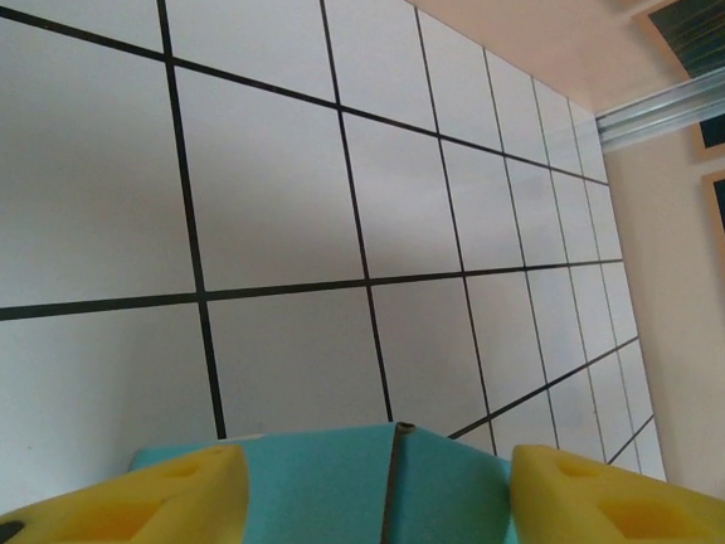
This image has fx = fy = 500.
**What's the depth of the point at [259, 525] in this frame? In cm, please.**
about 9.1 centimeters

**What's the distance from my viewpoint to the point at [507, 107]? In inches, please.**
about 17.9 inches

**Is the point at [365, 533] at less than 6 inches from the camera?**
yes

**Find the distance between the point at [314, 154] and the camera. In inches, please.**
about 10.3 inches

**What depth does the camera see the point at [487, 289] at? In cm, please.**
about 36.9 centimeters

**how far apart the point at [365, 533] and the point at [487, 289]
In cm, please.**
about 30.8 centimeters

